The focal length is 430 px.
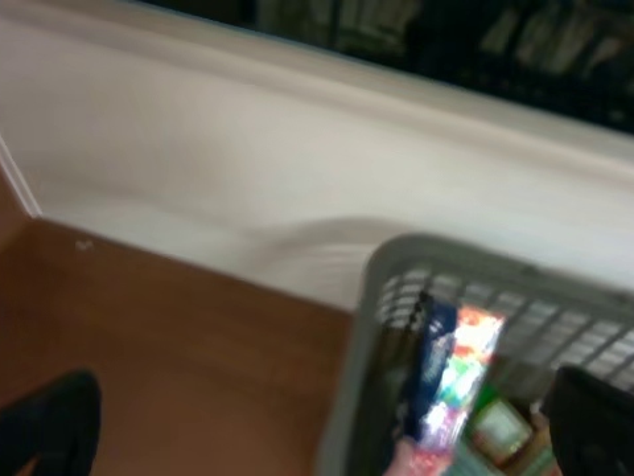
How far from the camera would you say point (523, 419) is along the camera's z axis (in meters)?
0.520

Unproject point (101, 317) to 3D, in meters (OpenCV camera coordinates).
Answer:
(-0.322, 0.120, 0.657)

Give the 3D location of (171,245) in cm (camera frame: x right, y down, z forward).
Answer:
(-23.7, 1.2, 71.5)

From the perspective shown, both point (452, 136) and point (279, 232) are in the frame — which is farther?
point (279, 232)

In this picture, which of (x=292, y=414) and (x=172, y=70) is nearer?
(x=172, y=70)

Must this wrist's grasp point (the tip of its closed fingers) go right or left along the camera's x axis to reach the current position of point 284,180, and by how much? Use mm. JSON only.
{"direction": "left", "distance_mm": 44}

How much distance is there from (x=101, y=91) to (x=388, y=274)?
401mm

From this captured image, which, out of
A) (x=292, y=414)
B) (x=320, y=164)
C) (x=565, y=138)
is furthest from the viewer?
(x=292, y=414)

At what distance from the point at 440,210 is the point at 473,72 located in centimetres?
15.5

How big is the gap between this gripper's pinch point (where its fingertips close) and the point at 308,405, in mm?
545

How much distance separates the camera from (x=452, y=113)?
1.383ft

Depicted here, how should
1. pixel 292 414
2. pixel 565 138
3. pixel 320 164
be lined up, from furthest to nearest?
pixel 292 414 → pixel 320 164 → pixel 565 138

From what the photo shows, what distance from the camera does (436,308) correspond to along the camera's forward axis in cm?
45.3

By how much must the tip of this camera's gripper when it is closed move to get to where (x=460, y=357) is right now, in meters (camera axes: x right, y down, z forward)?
(0.145, 0.090, 0.342)

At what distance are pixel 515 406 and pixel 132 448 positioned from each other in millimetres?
508

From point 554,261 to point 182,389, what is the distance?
1.687 ft

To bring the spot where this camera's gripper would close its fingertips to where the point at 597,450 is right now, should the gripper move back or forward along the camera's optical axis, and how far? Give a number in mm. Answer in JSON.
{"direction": "back", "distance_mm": 18}

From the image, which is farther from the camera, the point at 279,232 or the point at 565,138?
the point at 279,232

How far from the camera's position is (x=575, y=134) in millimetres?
418

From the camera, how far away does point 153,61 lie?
471 mm

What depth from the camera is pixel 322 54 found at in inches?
17.86

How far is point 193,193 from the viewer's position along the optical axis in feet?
1.988

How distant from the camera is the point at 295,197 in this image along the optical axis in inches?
21.83

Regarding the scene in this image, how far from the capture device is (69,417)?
8.4 cm

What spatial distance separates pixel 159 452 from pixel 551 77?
24.91 inches

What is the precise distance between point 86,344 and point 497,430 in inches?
22.30

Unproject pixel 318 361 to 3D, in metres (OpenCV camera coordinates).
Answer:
(0.004, 0.186, 0.646)
